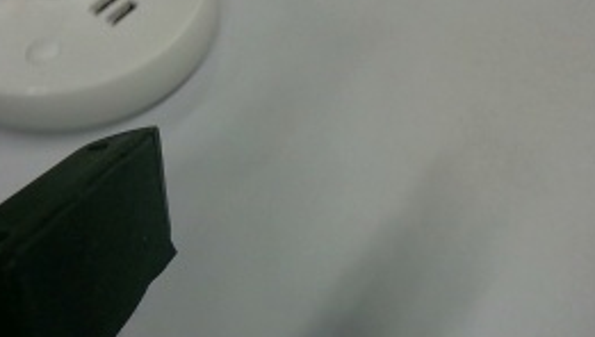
The photo places the spot at [249, 89] at a depth of 22.1 centimeters.
Looking through the camera, the spot at [188, 215] is about 19.5 centimeters away.
Of the spot at [185, 78] and the spot at [507, 290], the one in front from the camera's view is the spot at [507, 290].
